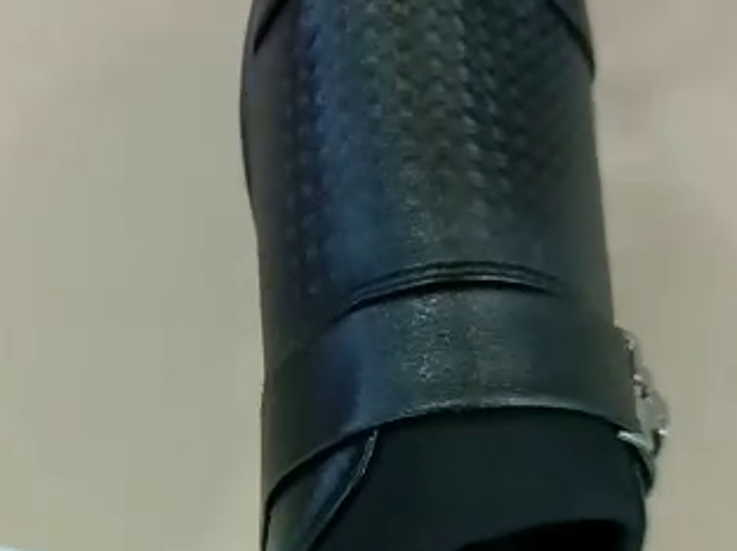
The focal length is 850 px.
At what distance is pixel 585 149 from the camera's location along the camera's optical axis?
0.551 ft

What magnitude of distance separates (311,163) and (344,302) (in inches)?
1.15

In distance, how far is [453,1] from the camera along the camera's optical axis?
0.162m

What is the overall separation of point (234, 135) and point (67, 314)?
0.295 ft

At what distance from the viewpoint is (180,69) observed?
0.939ft

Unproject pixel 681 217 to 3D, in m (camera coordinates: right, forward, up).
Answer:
(0.108, 0.284, 0.022)

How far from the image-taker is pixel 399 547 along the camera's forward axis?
0.124 metres

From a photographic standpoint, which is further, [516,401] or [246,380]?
[246,380]

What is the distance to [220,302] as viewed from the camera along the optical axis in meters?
0.297

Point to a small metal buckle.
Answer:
(648, 403)

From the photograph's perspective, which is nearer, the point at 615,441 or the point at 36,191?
the point at 615,441

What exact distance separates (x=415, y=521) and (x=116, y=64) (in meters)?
0.219

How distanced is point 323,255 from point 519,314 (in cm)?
3.5

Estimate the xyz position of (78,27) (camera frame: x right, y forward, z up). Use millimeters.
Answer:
(-100, 286, 91)

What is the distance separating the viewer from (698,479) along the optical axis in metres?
0.297

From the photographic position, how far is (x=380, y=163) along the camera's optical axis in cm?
15.0

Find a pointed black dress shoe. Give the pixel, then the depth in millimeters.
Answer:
(432, 227), 144 millimeters

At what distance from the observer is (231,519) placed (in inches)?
12.13

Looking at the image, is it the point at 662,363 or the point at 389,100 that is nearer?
the point at 389,100
